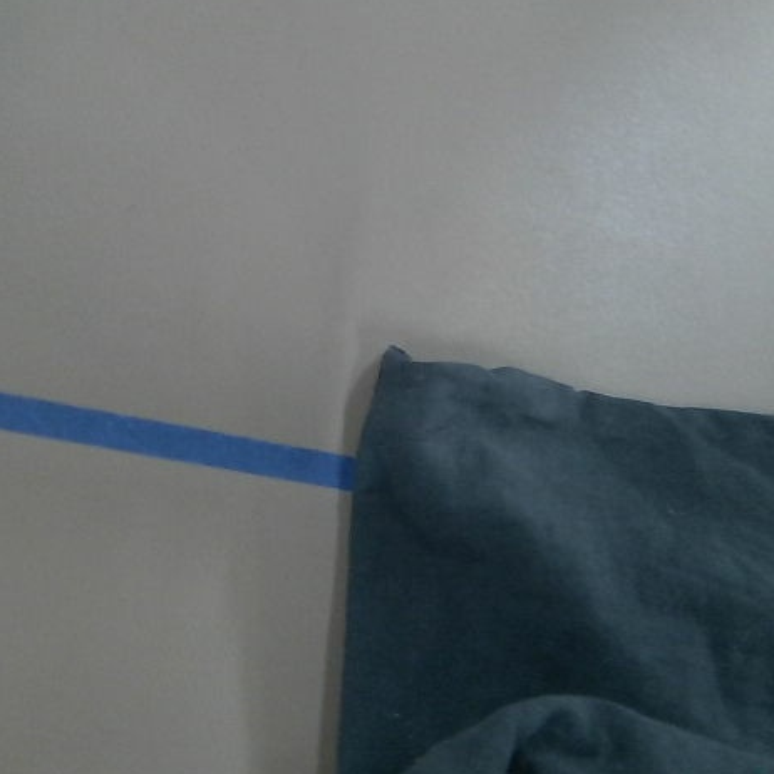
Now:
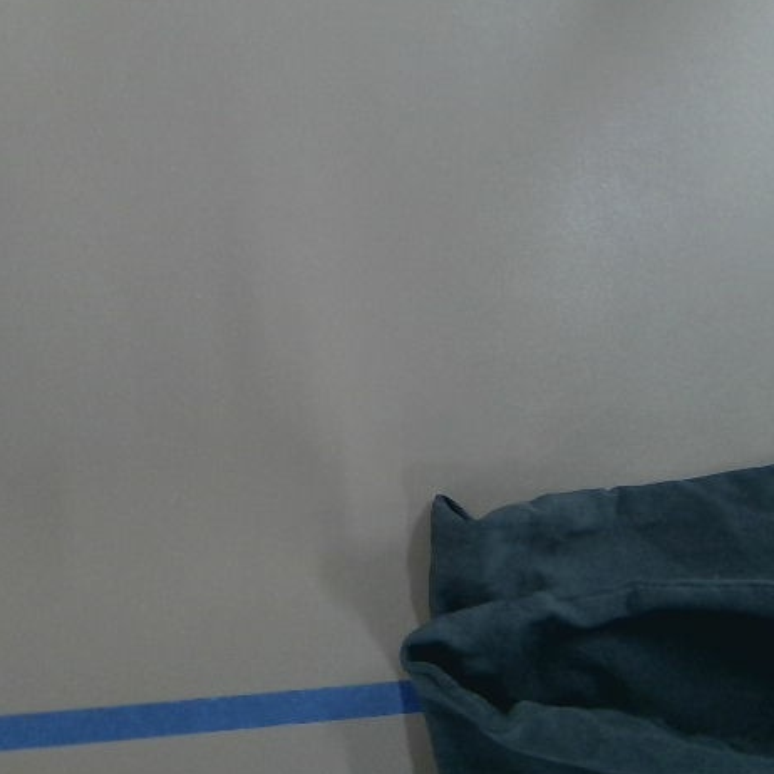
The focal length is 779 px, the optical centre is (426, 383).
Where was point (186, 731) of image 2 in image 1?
[85, 441]
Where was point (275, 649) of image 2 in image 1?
[202, 383]
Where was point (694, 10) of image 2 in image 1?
out of view
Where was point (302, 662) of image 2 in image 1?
[227, 404]
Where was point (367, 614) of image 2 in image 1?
[309, 374]
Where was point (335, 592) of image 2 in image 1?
[281, 343]
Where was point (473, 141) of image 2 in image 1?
out of view
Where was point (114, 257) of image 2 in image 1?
out of view
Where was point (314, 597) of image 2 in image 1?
[256, 342]
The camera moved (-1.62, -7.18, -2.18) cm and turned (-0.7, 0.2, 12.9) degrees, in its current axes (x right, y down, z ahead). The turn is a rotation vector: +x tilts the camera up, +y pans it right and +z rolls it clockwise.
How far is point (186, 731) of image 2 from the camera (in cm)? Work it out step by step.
In image 1: (85, 441)
Lens distortion: small
With the camera's turn undone = (85, 441) rotated by (0.7, -0.2, -12.9) degrees = (103, 507)
Disparity in y = 507 − 731 = -224 px
Pixels from centre = 507 − 383 = 124 px
Depth = (focal length × move down − pixels from centre × move ahead) / disparity = (779 × (-7.18) − 124 × (-2.18)) / (-224) = (-5593.22 − (-270.32)) / (-224) = -5322.9 / (-224) = 23.8 cm
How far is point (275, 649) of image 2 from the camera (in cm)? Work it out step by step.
In image 1: (202, 383)
Lens distortion: small
With the camera's turn undone = (202, 383) rotated by (0.7, -0.2, -12.9) degrees = (204, 424)
Disparity in y = 424 − 649 = -225 px
Pixels from centre = 424 − 383 = 41 px
Depth = (focal length × move down − pixels from centre × move ahead) / disparity = (779 × (-7.18) − 41 × (-2.18)) / (-225) = (-5593.22 − (-89.38)) / (-225) = -5503.84 / (-225) = 24.5 cm
